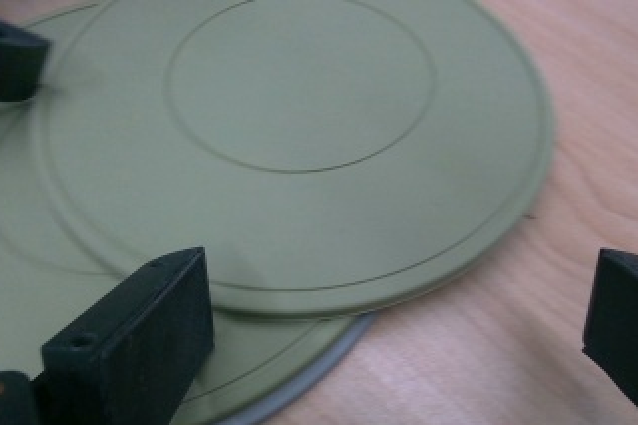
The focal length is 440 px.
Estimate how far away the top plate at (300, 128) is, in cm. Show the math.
Real span ≈ 15.0 cm
Edge pixels: (38, 158), (549, 158)
Span in pixels = 549 − 38 = 511 px
Distance = focal length × real span ÷ span in pixels = 440 × 15.0 ÷ 511 = 12.9 cm
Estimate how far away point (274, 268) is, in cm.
11.0
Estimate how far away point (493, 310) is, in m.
0.117
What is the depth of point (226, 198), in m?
0.119
